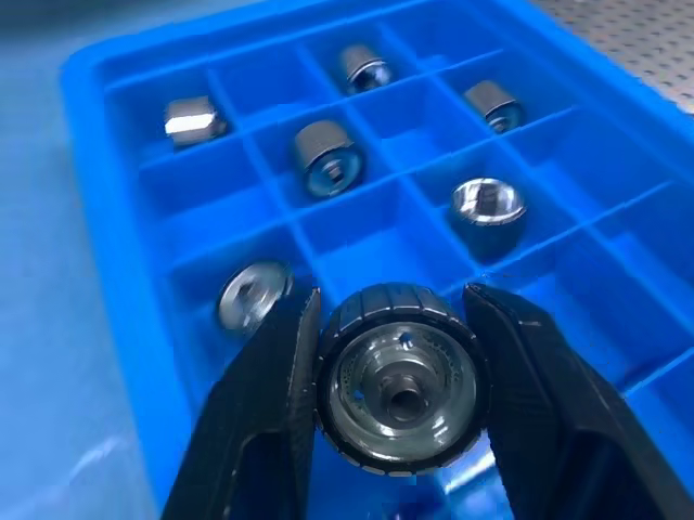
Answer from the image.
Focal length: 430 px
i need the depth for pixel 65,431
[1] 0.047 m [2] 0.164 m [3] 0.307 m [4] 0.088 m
2
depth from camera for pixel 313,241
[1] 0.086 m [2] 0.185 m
2
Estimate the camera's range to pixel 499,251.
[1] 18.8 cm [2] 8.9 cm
1
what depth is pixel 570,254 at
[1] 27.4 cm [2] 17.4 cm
2
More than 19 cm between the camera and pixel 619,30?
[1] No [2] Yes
2
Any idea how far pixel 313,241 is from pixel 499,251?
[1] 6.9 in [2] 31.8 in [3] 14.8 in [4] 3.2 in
4
